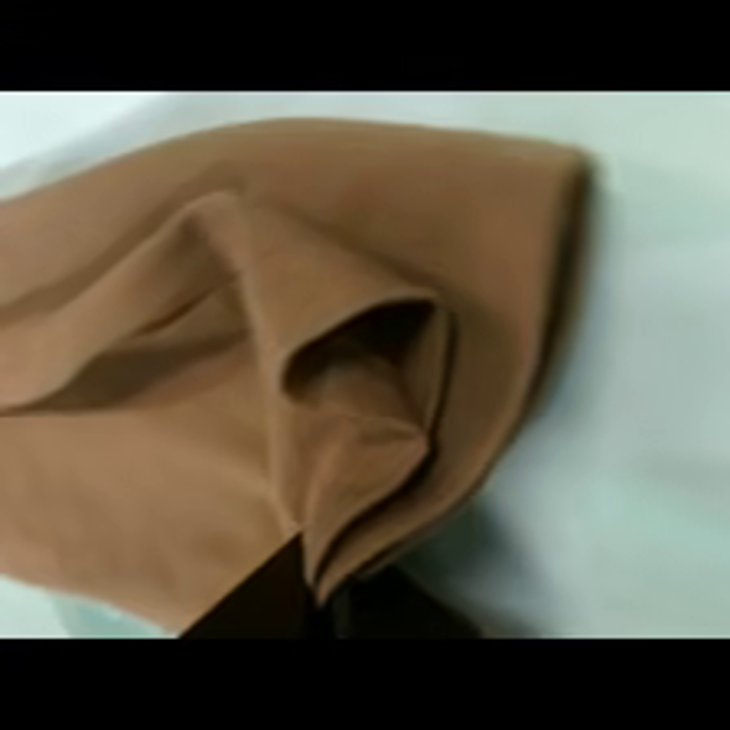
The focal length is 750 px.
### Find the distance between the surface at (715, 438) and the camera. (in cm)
Close to 13.4 cm.

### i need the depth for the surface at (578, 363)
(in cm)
Its depth is about 15.5 cm.

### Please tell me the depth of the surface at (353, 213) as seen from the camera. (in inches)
Roughly 6.5 in.

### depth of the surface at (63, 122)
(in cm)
Estimated at 21.3 cm.

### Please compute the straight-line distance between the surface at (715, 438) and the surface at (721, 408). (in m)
I get 0.006 m.

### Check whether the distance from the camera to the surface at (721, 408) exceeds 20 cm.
No

